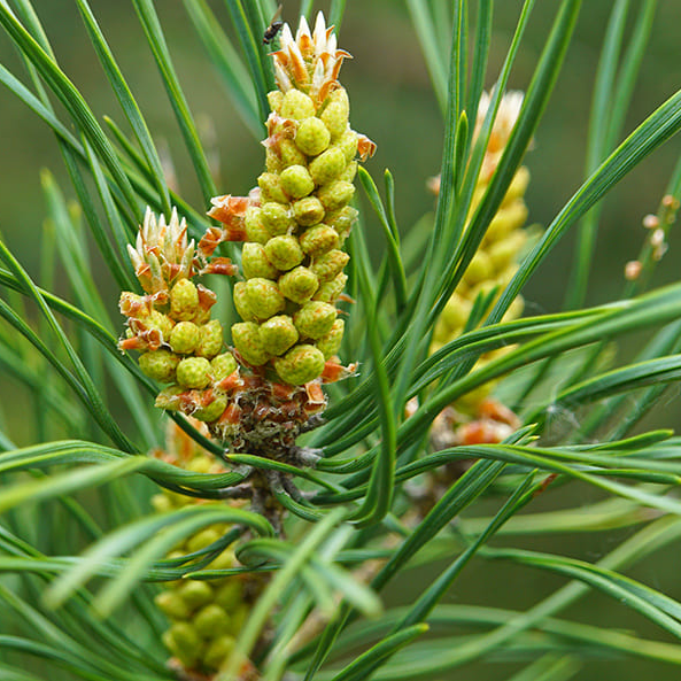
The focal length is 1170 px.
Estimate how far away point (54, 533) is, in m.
0.159
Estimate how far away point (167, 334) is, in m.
0.116
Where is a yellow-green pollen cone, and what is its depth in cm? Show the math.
Location: (296, 237)
Opposite edges: (250, 443), (320, 13)
Size in pixels = √((320 - 250)² + (443 - 13)²) = 436 px
Real size ≈ 4.3 cm
Distance = focal length · real size / size in pixels = 1170 · 4.3 / 436 = 11.5 cm
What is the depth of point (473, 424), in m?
0.156
